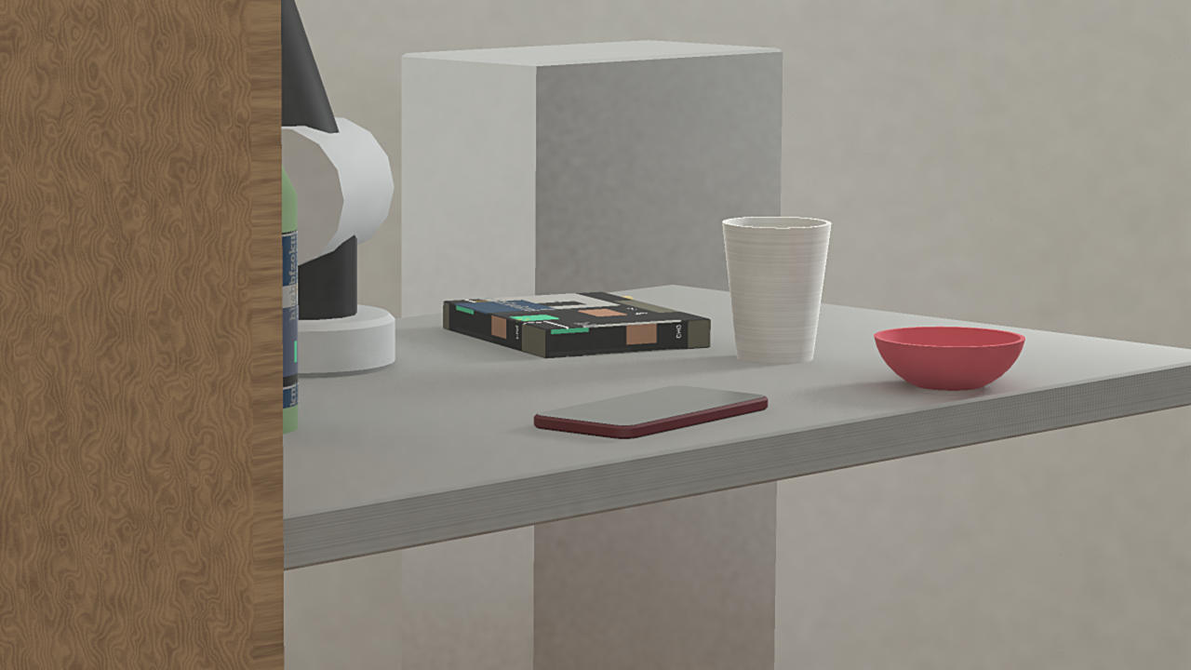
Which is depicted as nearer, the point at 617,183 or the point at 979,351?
the point at 979,351

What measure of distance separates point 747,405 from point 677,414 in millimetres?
68

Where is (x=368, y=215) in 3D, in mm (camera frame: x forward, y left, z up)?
(2434, 149, 79)

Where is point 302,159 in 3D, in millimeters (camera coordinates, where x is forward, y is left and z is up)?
(2380, 188, 113)

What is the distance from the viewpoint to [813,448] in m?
2.22

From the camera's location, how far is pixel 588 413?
220.8cm

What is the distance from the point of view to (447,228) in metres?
4.24

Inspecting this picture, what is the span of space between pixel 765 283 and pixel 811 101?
8.575ft

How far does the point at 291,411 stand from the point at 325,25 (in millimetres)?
3013

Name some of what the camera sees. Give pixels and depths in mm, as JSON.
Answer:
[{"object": "box", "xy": [576, 325], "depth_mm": 2506}, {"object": "cup", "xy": [775, 286], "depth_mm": 2459}]

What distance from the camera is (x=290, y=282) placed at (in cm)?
217.2

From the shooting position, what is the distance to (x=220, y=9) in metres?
1.88

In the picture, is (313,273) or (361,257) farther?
(361,257)

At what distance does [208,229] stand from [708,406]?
0.44 m

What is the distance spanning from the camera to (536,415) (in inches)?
86.75

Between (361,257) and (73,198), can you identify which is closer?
(73,198)

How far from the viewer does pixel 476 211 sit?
4.20 meters

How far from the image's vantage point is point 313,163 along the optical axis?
2378 mm
